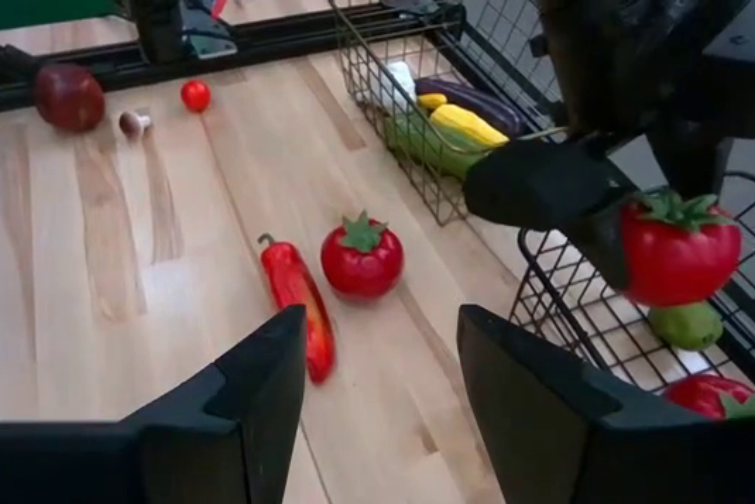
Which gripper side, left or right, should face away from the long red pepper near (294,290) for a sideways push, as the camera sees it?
right
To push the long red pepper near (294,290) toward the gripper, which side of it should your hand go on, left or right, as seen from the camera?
left
